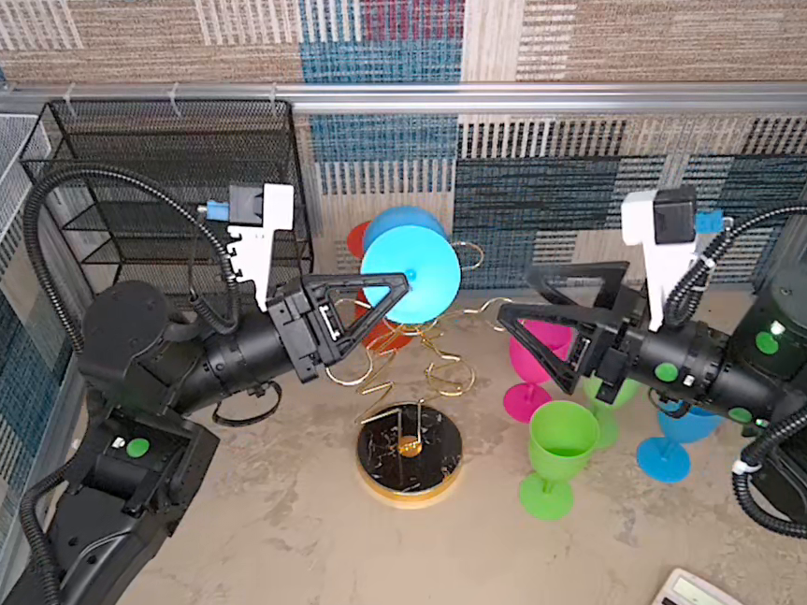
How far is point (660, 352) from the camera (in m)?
0.50
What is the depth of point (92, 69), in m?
0.94
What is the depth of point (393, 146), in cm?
104.8
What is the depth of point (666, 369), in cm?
50.3
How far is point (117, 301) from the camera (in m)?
0.45
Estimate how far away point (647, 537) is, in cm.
94.7
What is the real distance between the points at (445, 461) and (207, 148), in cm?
57.5
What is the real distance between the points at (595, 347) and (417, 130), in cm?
64.8
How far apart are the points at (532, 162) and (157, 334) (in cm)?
77.7
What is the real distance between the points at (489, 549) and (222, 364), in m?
0.54
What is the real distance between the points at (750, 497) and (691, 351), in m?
0.10
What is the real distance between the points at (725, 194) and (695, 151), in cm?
10.6
